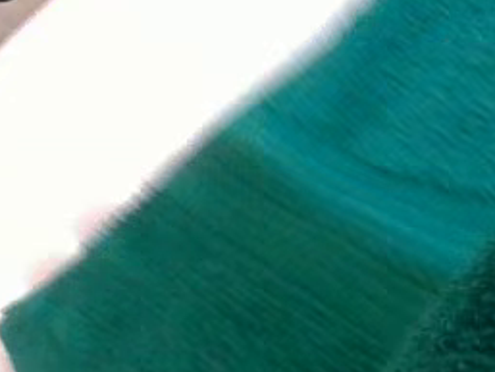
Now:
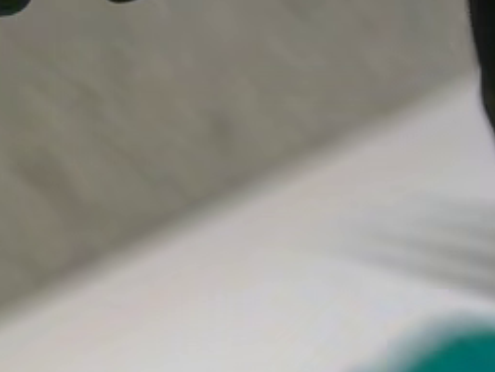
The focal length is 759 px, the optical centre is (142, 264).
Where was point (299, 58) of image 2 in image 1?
out of view
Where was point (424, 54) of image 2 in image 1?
out of view
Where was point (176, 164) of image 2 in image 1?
out of view
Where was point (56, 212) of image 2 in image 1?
out of view
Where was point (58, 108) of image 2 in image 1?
out of view
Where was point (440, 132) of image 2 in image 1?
out of view
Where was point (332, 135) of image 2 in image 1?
out of view
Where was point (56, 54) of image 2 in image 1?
out of view
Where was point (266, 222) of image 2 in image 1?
out of view
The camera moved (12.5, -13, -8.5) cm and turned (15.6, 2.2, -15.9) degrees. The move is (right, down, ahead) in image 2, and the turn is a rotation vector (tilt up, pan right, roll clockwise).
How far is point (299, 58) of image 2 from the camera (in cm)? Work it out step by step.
In image 1: out of view, so can't triangulate
Depth ≈ 75.2 cm
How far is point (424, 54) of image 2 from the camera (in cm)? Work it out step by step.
In image 1: out of view, so can't triangulate
Depth ≈ 81.6 cm
